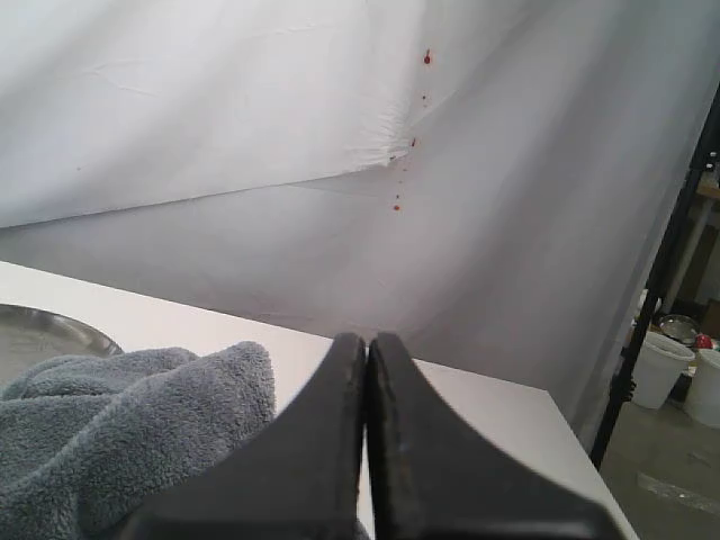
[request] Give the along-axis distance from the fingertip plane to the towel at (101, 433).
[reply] 5.6 inches.
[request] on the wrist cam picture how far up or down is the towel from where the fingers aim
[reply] Down 4.7 inches.
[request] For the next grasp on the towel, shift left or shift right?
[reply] Left.
